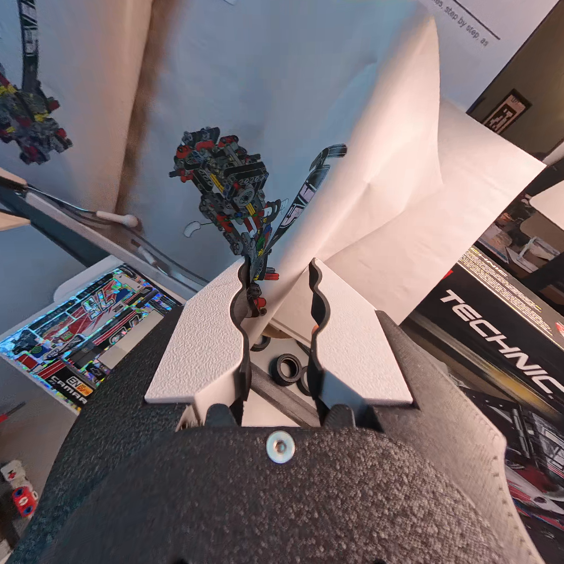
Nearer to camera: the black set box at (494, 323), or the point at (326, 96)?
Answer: That would be the point at (326, 96).
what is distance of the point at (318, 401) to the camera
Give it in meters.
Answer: About 0.347 m.
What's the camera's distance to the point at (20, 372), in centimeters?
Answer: Maybe 25.0 cm.
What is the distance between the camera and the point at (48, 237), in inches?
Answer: It's roughly 13.5 in from the lens.
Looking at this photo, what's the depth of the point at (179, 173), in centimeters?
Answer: It's 17.0 cm away.
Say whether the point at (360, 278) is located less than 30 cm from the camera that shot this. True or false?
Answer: True
